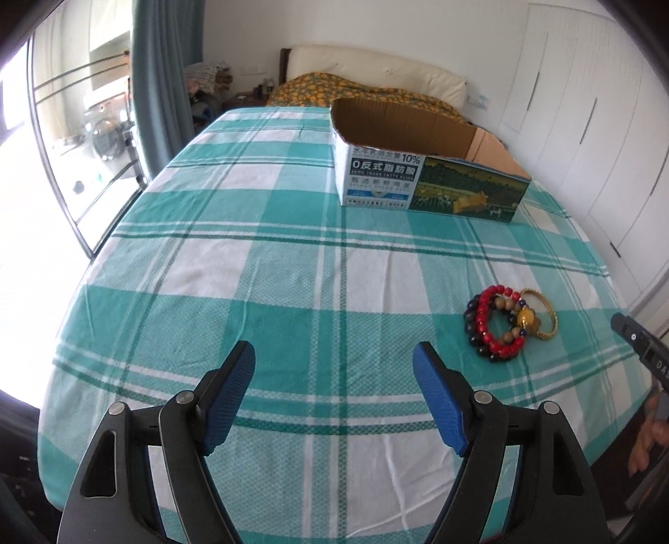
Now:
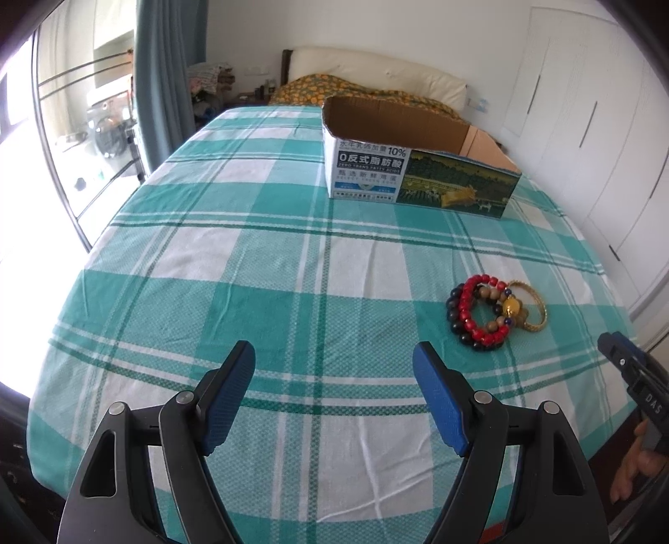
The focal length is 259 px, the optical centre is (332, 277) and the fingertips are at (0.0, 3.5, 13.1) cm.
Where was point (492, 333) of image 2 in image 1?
[508, 345]
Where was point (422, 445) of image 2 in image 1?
[444, 458]
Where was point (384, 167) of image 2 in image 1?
[398, 174]
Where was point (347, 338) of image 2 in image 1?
[369, 356]
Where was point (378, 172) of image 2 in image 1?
[391, 179]
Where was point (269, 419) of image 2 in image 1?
[295, 442]
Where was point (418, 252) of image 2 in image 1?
[433, 262]
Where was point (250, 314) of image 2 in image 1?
[269, 334]
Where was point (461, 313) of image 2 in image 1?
[478, 326]
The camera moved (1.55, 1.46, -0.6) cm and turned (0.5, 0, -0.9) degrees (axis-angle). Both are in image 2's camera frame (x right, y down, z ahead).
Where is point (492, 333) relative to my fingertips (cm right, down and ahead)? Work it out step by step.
Same point in image 1: (508, 345)
Lens distortion: too large to triangulate
Depth by eye ≈ 18.7 cm
Right of the camera ≈ 13.8 cm
Down from the camera ≈ 4.8 cm
From the fingertips = (right, down, depth) − fingertips = (13.8, 4.8, 18.7) − (0.0, 3.5, 13.1) = (13.8, 1.3, 5.6) cm
Between the fingers? no
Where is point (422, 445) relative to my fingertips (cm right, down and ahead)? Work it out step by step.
Same point in image 1: (444, 458)
Lens distortion: too large to triangulate
Depth by eye ≈ 13.8 cm
Right of the camera ≈ 6.0 cm
Down from the camera ≈ 11.2 cm
From the fingertips = (right, down, depth) − fingertips = (6.0, 11.2, 13.8) − (0.0, 3.5, 13.1) = (6.0, 7.7, 0.7) cm
Between the fingers? no
